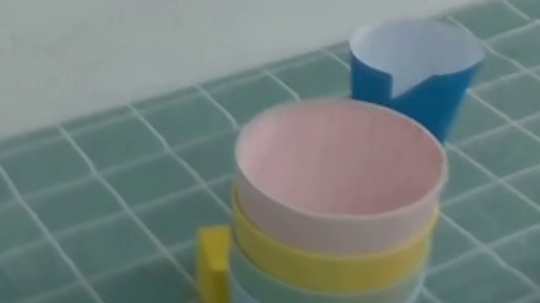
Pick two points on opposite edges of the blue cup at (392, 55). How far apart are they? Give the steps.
Actual size ≈ 5.7 cm
Opposite edges: (352, 36), (466, 91)
Size in pixels = √((466 − 352)² + (91 − 36)²) = 127 px
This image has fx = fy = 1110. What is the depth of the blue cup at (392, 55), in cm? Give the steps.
Distance = focal length × actual size / size in pixels = 1110 × 5.7 / 127 = 49.8 cm
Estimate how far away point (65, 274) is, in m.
0.578
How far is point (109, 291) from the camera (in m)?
0.567
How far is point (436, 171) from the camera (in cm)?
41.4
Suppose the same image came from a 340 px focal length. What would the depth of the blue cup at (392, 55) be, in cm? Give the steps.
Distance = focal length × actual size / size in pixels = 340 × 5.7 / 127 = 15.3 cm
